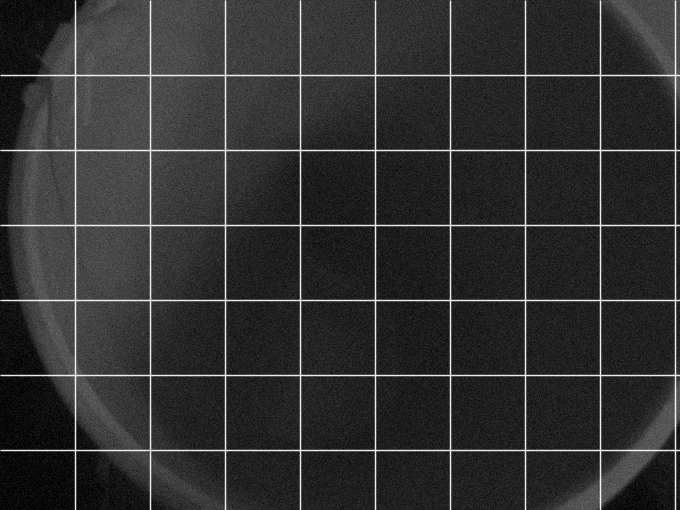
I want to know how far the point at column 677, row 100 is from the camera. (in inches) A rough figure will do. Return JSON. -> {"value_in": 3}
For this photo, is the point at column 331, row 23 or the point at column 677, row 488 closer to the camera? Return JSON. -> {"value": "point at column 677, row 488"}
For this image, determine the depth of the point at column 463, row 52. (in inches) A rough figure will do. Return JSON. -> {"value_in": 4}
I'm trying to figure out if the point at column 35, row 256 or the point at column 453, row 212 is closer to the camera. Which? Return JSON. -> {"value": "point at column 35, row 256"}
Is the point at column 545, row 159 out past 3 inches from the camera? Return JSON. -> {"value": true}
